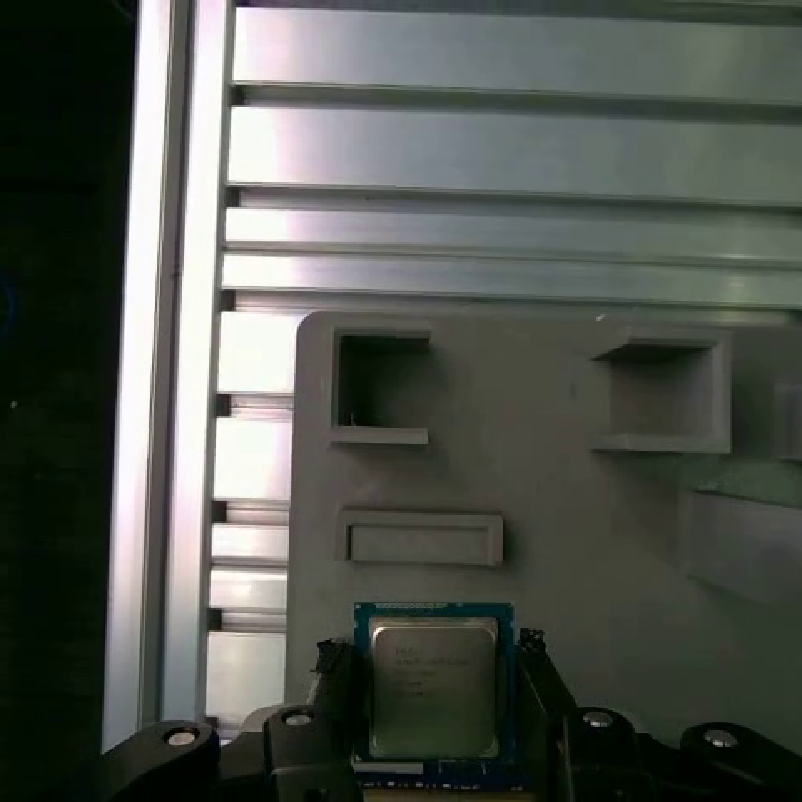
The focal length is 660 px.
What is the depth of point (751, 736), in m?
0.106
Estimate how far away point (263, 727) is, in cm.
11.4
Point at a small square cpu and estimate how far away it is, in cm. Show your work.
Location: (435, 655)
Endpoints: (433, 605), (433, 759)
Size in the image = 759 - 605 = 154 px
Physical size ≈ 3.2 cm
Depth = focal length · physical size / size in the image = 660 · 3.2 / 154 = 13.7 cm
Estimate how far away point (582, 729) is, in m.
0.107
